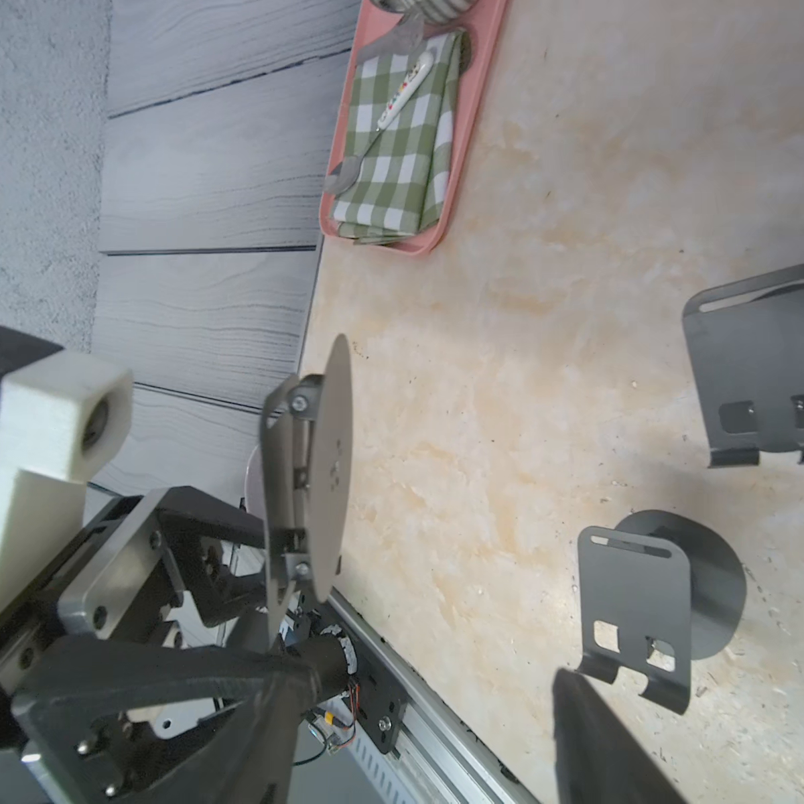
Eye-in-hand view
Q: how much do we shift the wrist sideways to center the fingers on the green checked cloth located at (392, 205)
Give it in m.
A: Left: 0.038 m.
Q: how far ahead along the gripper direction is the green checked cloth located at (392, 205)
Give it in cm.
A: 43.6 cm.
